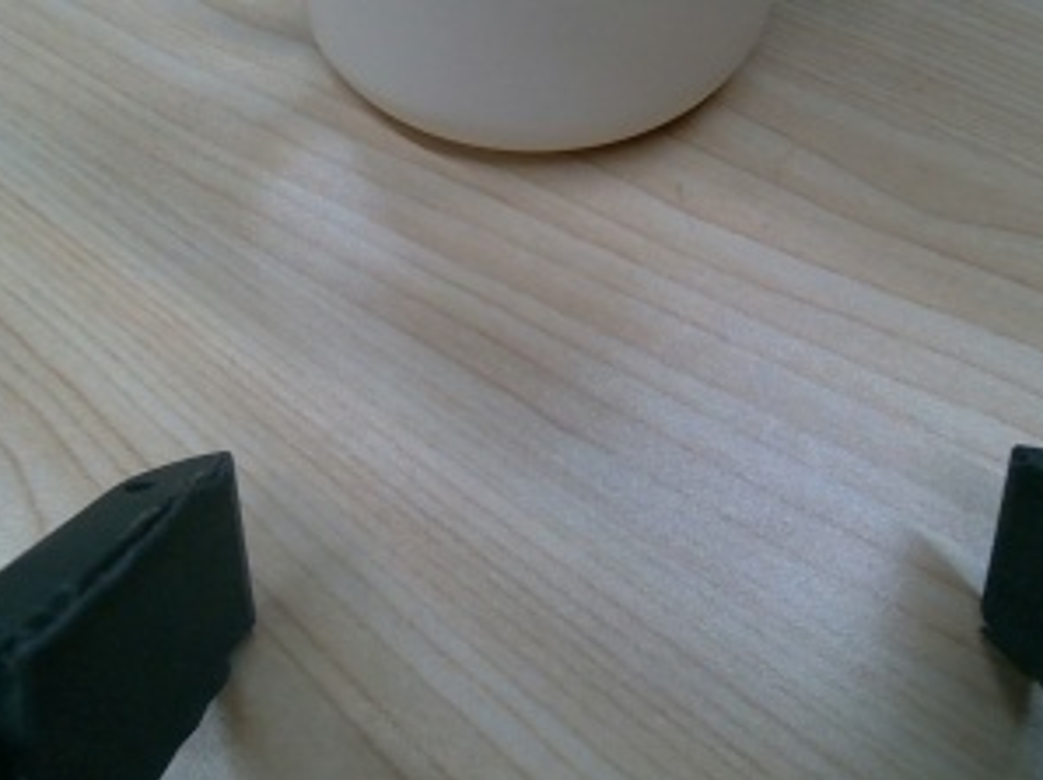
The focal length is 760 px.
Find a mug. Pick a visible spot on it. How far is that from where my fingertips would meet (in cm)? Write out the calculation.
Where the fingertips would meet: at (607, 477), depth ≈ 11.2 cm
Mug: at (509, 75), depth ≈ 11.3 cm
Ahead = object depth - fingertip depth = 11.3 - 11.2 = 0.1 cm
Right of the fingertips ≈ -1.5 cm
Down from the fingertips ≈ -6.0 cm
Straight-line distance = √(ahead² + right² + down²) = √(0.1² + (-1.5)² + (-6.0)²) = 6.2 cm
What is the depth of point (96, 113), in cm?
13.5
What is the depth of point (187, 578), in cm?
7.0
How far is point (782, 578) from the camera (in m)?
0.097
